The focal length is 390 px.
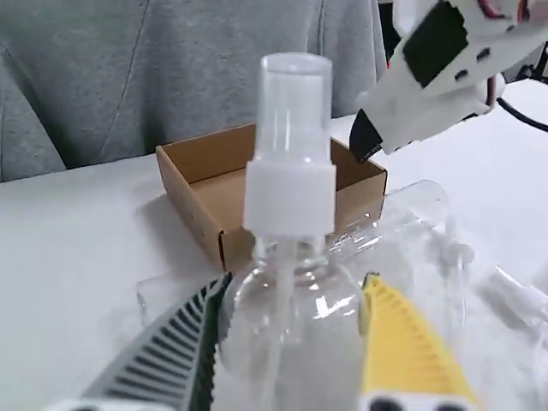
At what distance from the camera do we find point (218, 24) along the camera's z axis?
0.403 metres

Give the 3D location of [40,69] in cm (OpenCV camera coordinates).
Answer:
(-22.5, -13.1, 37.1)

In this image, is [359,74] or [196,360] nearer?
[196,360]

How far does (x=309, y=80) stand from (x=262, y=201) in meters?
0.040

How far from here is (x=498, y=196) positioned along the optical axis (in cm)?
37.9

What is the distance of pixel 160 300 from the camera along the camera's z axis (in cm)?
29.1

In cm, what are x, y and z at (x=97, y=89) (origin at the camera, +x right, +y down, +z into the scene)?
(-18.3, -12.0, 39.9)

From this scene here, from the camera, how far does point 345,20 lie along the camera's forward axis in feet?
1.537

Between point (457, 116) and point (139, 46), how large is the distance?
0.314m

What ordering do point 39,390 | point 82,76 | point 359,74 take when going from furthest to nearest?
point 359,74, point 82,76, point 39,390

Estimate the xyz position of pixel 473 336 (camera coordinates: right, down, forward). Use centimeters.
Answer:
(12.9, 8.5, 25.2)

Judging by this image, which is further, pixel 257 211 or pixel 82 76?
pixel 82 76

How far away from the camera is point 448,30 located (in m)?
0.174

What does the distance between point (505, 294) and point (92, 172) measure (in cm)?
42.5

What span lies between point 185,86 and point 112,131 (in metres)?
0.096

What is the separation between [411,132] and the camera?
0.719 ft

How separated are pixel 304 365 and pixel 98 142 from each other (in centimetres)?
39.6

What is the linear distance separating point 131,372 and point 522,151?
491mm

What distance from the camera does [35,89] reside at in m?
0.381

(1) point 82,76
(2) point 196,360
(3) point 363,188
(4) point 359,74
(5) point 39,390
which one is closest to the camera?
(2) point 196,360

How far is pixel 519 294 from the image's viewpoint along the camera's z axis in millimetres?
265

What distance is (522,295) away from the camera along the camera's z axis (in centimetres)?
26.3

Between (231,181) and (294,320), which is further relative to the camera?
(231,181)
